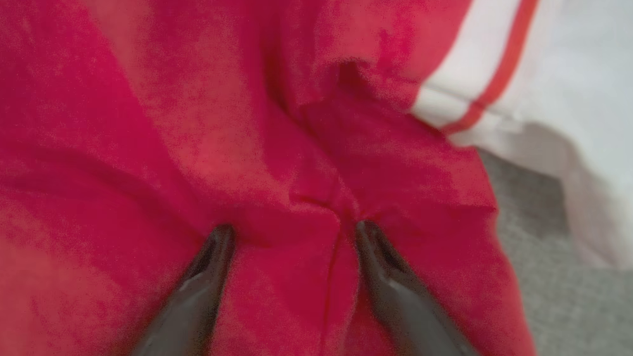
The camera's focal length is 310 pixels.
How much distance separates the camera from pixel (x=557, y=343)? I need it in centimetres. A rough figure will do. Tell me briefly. 7 cm or so.
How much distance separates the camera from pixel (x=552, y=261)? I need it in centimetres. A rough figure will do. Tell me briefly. 8 cm or so.
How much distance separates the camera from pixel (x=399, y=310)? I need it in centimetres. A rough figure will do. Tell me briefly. 7 cm or so.
